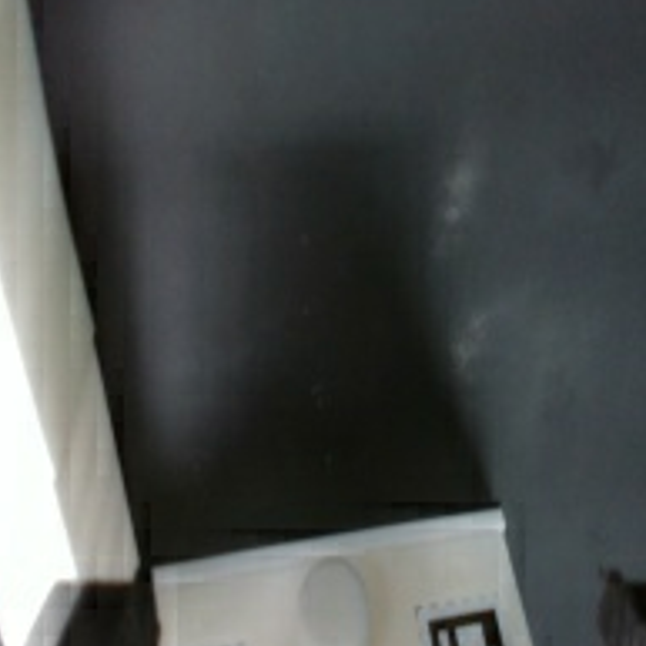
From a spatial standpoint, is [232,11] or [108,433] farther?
[108,433]

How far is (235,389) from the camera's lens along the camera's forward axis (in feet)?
0.48

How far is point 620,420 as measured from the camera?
6.31 inches

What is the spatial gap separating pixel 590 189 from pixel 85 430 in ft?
0.43

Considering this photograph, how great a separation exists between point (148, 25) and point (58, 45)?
0.74 inches

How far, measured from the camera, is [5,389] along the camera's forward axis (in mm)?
106

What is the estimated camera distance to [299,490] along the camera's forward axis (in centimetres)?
16.0

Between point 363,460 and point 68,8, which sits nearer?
point 68,8

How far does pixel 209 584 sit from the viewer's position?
0.16m

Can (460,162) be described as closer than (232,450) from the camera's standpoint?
Yes

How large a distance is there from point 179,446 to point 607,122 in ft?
0.40

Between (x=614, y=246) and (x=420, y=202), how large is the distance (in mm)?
55

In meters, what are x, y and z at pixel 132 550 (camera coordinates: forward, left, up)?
(0.158, 0.056, -0.038)

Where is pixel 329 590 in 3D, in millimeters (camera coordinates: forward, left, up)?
(138, -2, -39)

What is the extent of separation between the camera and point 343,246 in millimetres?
133

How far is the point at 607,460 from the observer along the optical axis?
0.542ft

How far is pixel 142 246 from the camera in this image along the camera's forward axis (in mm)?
130

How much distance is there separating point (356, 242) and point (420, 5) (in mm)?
35

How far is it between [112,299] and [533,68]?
106 mm

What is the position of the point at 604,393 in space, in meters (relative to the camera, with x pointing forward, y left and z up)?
(0.156, -0.084, -0.012)

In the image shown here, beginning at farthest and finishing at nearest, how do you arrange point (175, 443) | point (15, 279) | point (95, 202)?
point (175, 443) → point (95, 202) → point (15, 279)

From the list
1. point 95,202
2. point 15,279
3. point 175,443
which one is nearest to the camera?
point 15,279

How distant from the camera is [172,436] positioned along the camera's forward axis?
150mm
